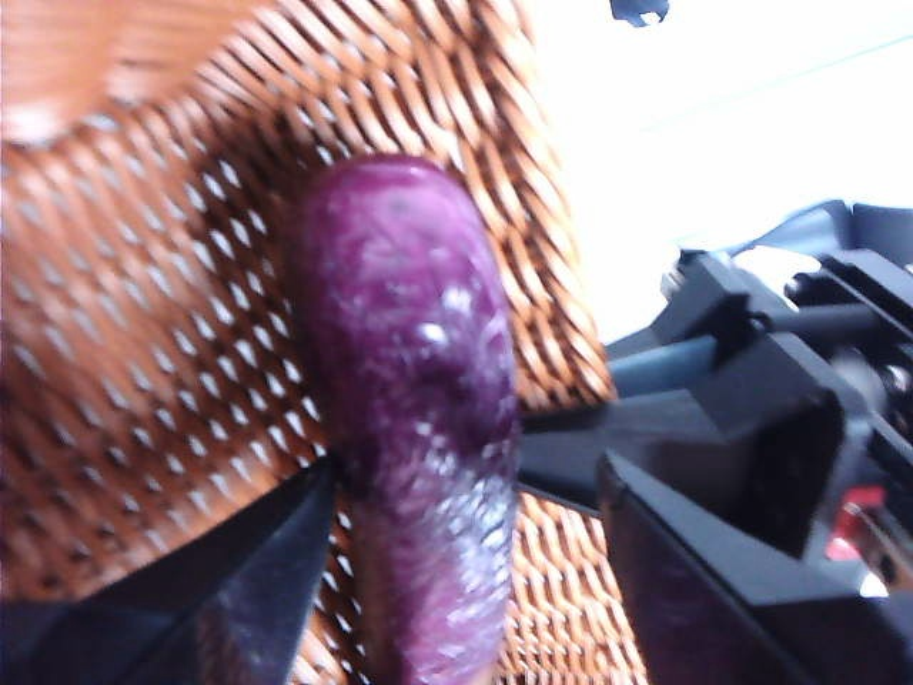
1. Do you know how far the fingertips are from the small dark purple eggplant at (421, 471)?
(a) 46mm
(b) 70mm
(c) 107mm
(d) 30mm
d
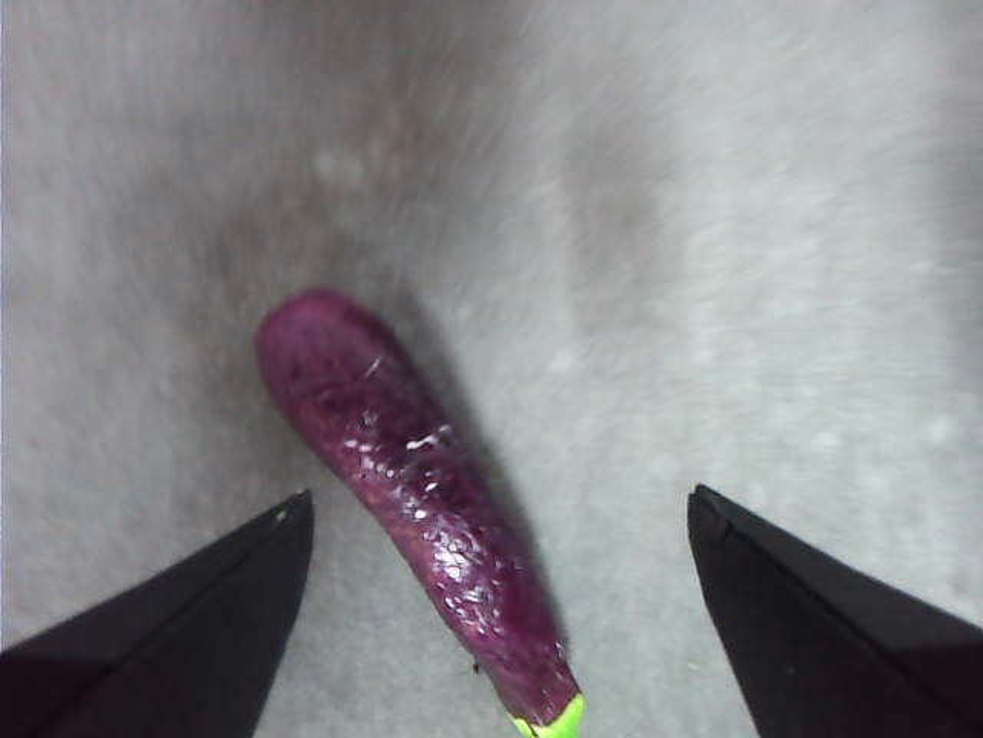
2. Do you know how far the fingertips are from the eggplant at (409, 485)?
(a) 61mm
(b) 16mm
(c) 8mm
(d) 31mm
a
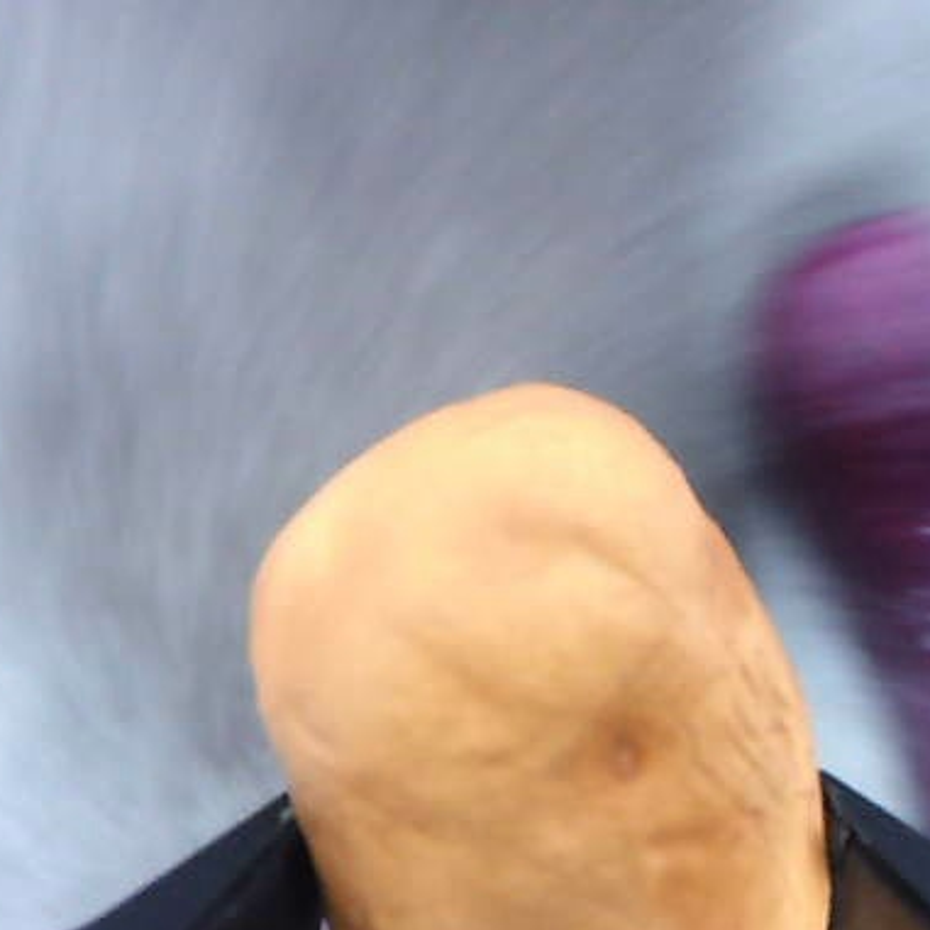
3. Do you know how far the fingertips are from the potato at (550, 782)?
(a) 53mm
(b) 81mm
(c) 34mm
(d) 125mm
c
